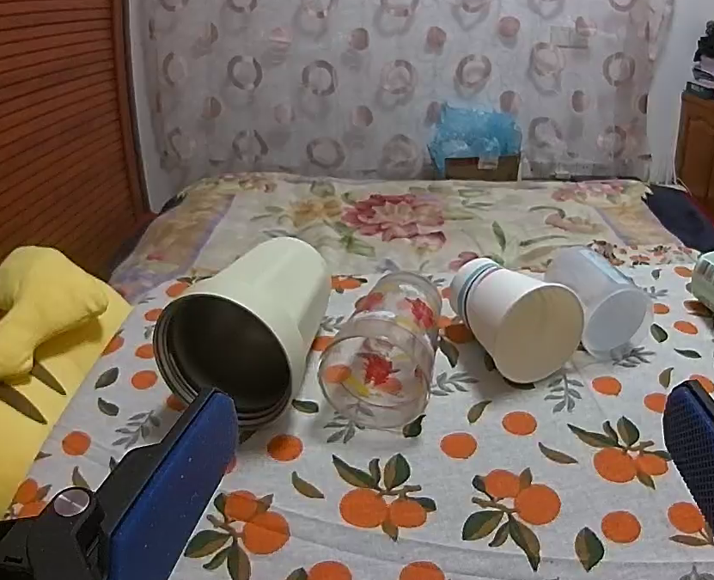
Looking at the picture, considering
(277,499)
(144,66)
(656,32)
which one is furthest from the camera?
(144,66)

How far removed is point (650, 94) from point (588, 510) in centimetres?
230.5

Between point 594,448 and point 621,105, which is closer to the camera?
point 594,448

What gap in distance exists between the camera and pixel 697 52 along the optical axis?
72.33 inches

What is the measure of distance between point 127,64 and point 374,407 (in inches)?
49.29

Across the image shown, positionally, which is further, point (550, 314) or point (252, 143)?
point (252, 143)

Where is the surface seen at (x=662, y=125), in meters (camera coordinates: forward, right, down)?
(2.023, 1.368, -0.740)

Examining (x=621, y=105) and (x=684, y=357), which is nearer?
(x=684, y=357)

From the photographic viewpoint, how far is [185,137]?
2.207 meters

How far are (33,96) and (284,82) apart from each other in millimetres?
1378

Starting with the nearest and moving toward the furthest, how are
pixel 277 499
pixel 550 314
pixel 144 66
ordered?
pixel 277 499, pixel 550 314, pixel 144 66

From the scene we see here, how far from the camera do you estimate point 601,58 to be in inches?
74.37

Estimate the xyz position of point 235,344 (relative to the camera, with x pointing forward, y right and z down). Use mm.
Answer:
(352, -83, 37)

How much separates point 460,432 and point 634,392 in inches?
4.84

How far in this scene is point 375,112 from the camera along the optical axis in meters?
2.118

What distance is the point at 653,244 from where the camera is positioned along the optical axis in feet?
3.612

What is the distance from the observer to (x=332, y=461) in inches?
11.47

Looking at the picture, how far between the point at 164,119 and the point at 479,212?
155.6cm

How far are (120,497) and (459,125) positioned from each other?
216.6 cm

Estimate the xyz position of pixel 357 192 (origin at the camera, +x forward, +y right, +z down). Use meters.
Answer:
(1.487, 0.000, -0.274)

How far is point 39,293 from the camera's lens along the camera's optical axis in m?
0.541

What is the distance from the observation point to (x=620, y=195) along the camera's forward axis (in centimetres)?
140.5

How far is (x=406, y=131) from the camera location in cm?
215.2
